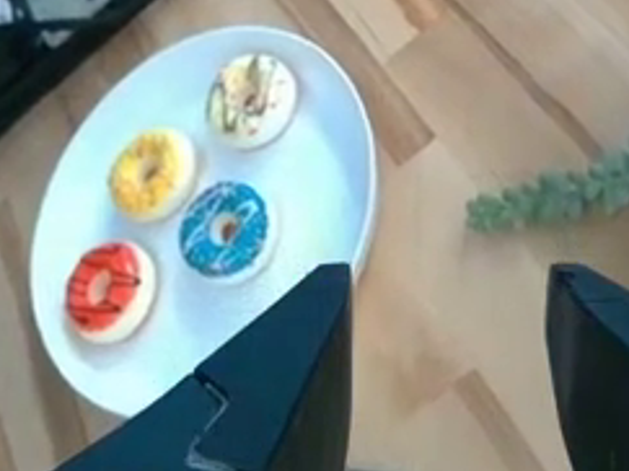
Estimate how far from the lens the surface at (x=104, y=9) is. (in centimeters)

The depth is 48.8 centimeters.

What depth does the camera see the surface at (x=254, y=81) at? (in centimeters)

Estimated at 41.2 centimeters.

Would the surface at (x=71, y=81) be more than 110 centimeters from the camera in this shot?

no

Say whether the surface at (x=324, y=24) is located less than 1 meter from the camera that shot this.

yes

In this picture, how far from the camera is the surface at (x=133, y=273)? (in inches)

Looks like 16.2 inches.

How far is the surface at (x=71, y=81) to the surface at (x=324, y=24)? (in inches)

6.8 inches

